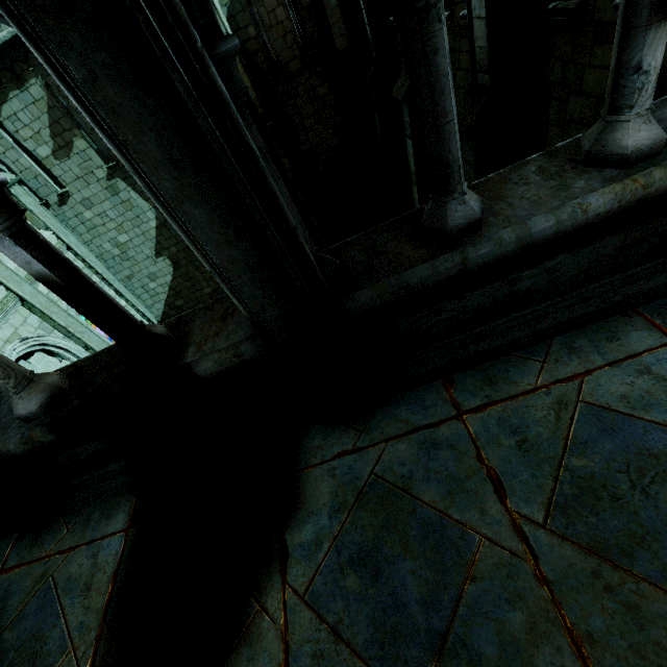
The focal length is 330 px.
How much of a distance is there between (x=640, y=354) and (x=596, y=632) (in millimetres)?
1535

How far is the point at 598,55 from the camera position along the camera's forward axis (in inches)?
134

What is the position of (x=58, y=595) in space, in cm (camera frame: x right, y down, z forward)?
(-207, 198, 252)

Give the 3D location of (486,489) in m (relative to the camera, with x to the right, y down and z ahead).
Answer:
(0.88, 0.90, 1.92)

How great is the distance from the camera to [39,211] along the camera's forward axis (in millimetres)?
11469

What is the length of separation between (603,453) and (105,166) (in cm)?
1454

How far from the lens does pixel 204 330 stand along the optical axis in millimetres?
2361

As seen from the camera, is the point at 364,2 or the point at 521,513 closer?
the point at 521,513

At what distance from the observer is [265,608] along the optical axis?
6.39 ft

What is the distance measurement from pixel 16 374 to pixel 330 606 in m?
2.56

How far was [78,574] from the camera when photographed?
2574 mm

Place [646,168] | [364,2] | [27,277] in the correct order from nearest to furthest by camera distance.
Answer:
[646,168]
[364,2]
[27,277]

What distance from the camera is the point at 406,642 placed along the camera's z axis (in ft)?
5.32

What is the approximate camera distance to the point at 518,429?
2.06 m

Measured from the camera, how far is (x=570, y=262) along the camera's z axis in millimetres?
2201

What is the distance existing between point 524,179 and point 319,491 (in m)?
2.43

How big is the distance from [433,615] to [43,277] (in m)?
2.69

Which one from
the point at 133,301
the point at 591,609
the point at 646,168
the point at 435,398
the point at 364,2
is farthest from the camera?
the point at 133,301

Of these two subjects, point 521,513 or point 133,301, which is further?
point 133,301

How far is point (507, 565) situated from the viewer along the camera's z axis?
1668 millimetres

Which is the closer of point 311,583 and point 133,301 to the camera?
point 311,583

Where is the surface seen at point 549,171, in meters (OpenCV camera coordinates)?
(1.33, -1.00, 2.06)

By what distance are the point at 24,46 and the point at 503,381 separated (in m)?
14.3
